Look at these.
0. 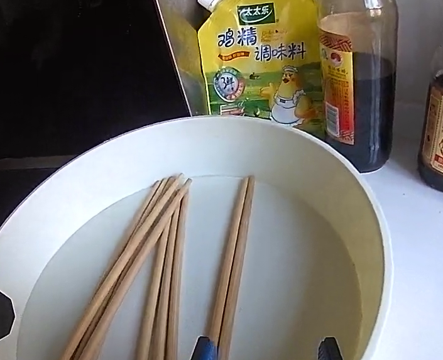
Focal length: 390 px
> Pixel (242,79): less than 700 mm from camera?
yep
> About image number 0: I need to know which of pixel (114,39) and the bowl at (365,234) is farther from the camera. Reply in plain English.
In terms of distance to the camera, between pixel (114,39) and the bowl at (365,234) the larger belongs to pixel (114,39).
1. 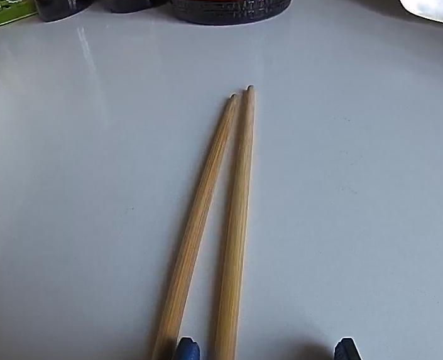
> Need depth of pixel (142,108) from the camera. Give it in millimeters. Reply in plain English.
The camera's distance to pixel (142,108) comes out to 220 mm.
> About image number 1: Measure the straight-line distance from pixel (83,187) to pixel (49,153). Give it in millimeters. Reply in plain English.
The actual distance between pixel (83,187) and pixel (49,153) is close to 42 mm.
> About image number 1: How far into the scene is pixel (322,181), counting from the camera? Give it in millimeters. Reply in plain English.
The depth of pixel (322,181) is 169 mm.
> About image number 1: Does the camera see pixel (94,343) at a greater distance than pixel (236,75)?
nope
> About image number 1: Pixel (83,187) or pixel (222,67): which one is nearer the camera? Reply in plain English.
Of pixel (83,187) and pixel (222,67), the lower depth value goes to pixel (83,187).
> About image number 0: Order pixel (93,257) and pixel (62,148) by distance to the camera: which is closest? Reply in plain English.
Of pixel (93,257) and pixel (62,148), the lower depth value goes to pixel (93,257).
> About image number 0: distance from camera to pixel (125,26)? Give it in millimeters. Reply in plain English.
Pixel (125,26) has a depth from the camera of 334 mm.
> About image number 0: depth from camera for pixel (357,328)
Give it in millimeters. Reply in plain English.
Along the camera's viewing axis, pixel (357,328) is 210 mm out.
